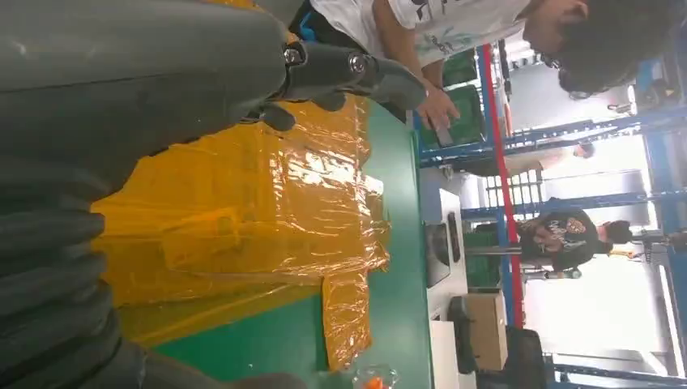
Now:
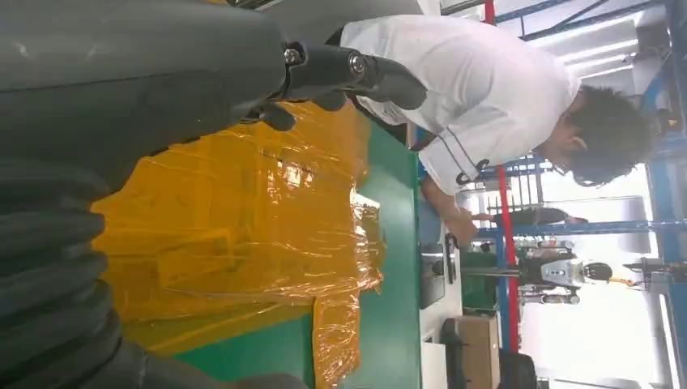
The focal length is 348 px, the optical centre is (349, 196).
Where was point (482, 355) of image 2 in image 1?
[489, 331]
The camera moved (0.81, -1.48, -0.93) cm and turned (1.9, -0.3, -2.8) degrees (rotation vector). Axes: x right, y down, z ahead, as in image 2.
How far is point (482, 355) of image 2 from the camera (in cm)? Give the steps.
Same point in image 1: (489, 331)
Lens distortion: small
With the camera's turn undone = (489, 331) rotated by (-1.9, 0.3, 2.8) degrees = (486, 352)
Shift in x = 486 - 482 = 4 px, too small to triangulate
Estimated depth ≈ 97.3 cm
